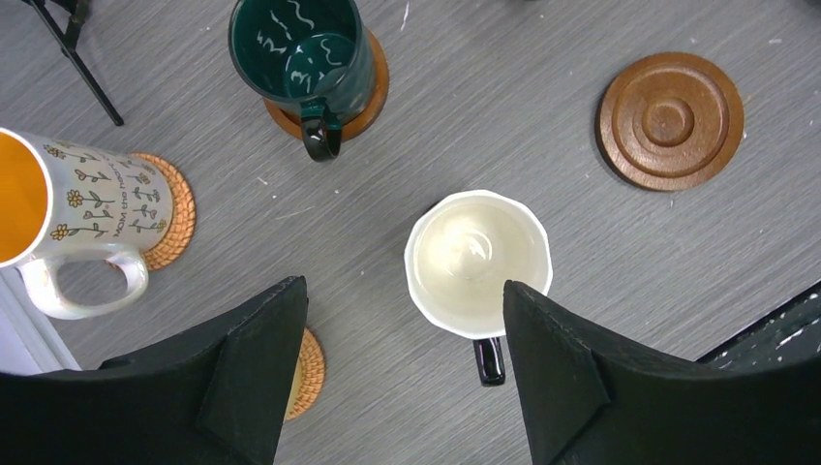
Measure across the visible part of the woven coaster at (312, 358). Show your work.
True size ~ 6.7 cm
Edge pixels: (301, 414), (317, 340)
Apparent size = sqrt((317 - 301)**2 + (414 - 340)**2) = 76 px
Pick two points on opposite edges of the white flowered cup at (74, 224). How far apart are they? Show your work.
True size ~ 11.7 cm
Edge pixels: (54, 317), (91, 148)
Apparent size = sqrt((91 - 54)**2 + (317 - 148)**2) = 173 px
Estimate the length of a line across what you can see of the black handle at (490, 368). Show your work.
True size ~ 2.9 cm
Edge pixels: (486, 339), (493, 386)
Apparent size = sqrt((493 - 486)**2 + (386 - 339)**2) = 48 px
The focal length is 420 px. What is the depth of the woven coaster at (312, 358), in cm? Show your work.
Distance = focal length * true size / apparent size = 420 * 6.7 / 76 = 37.0 cm
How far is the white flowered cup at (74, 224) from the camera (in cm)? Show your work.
Distance = focal length * true size / apparent size = 420 * 11.7 / 173 = 28.4 cm
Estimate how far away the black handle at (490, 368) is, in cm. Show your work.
Distance = focal length * true size / apparent size = 420 * 2.9 / 48 = 25.4 cm
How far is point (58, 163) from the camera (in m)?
0.258
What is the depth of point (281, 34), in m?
0.316
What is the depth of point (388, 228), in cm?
35.9
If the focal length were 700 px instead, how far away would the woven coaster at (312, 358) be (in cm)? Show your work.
Distance = focal length * true size / apparent size = 700 * 6.7 / 76 = 61.7 cm
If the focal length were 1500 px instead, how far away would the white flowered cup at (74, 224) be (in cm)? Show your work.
Distance = focal length * true size / apparent size = 1500 * 11.7 / 173 = 101.4 cm
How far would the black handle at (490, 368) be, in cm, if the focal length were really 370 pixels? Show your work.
Distance = focal length * true size / apparent size = 370 * 2.9 / 48 = 22.4 cm
